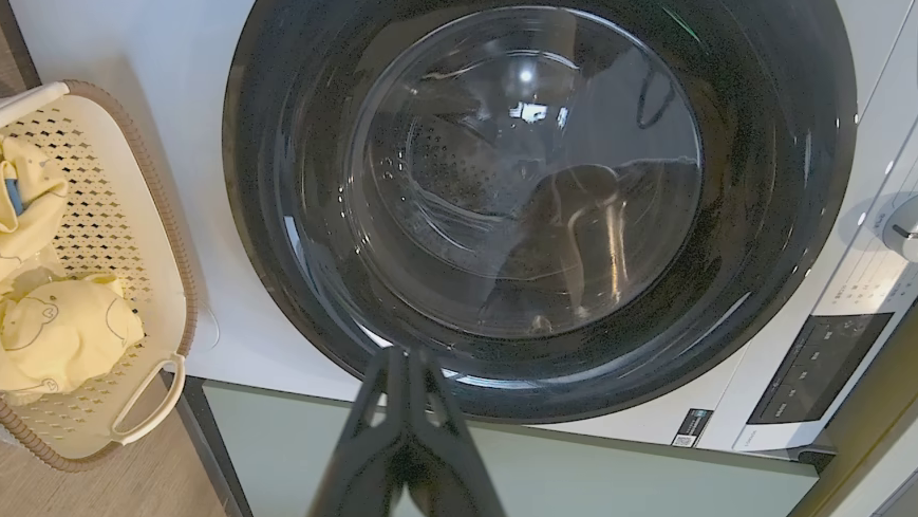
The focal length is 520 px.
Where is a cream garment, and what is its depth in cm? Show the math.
Location: (54, 338)
Edge pixels: (38, 288), (78, 386)
Size in pixels = √((78 − 38)² + (386 − 288)²) = 106 px
Real size ≈ 10.1 cm
Distance = focal length × real size / size in pixels = 520 × 10.1 / 106 = 49.5 cm
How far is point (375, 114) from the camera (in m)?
0.463
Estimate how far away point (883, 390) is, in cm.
49.3
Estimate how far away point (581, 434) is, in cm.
62.6
